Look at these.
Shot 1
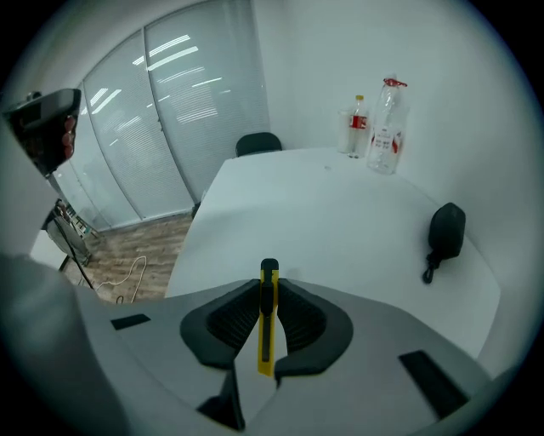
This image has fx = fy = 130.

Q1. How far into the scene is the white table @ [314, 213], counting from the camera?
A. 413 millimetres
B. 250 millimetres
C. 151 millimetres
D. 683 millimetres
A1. B

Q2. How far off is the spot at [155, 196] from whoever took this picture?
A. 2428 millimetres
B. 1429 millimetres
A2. B

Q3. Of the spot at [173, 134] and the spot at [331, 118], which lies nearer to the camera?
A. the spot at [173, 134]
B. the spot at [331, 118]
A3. B

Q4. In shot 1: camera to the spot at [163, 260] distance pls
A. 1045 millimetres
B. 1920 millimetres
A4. A

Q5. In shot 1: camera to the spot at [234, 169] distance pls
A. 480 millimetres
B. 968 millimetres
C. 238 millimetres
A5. A

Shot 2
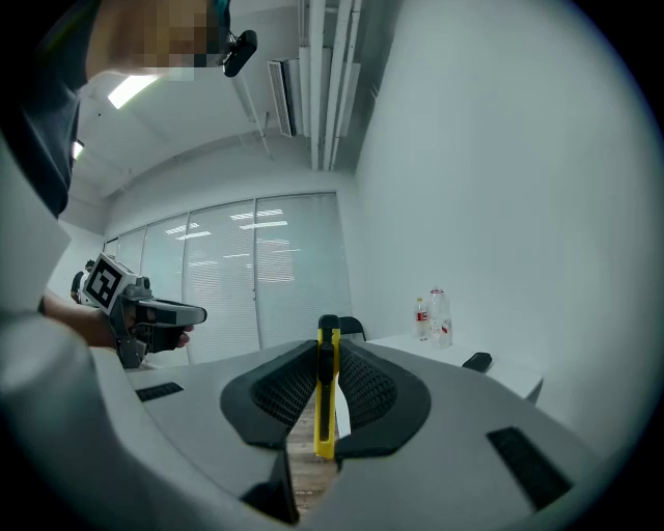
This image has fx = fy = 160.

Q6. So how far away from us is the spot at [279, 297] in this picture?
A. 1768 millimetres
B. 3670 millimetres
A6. A

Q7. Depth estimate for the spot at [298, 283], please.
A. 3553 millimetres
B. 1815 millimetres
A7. B

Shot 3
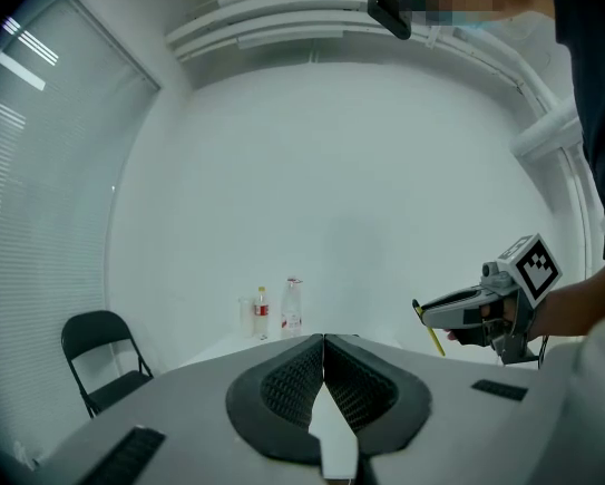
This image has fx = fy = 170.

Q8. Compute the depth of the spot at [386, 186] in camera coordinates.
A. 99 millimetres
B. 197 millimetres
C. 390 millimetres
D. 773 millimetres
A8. D

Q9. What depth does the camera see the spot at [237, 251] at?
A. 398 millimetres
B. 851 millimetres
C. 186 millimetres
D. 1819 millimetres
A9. B

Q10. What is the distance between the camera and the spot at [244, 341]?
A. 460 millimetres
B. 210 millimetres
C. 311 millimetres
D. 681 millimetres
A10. D

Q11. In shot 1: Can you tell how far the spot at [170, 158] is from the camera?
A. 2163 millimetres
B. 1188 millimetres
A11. B

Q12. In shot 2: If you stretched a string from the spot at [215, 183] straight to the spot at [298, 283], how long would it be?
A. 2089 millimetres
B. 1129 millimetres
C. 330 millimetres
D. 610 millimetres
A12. A

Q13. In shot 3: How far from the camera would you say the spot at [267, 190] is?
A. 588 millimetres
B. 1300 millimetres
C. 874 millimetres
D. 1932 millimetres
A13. C

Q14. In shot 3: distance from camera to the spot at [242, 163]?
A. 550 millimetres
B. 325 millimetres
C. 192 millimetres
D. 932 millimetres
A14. D

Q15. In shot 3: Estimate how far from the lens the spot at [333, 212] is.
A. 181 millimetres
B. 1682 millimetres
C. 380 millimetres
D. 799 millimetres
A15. D

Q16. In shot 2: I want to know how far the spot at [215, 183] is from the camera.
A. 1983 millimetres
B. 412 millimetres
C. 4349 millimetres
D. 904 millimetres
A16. A

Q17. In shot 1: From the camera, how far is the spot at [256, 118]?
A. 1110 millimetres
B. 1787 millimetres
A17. A

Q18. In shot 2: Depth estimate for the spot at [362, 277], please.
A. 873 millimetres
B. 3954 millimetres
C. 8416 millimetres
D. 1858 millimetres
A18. D

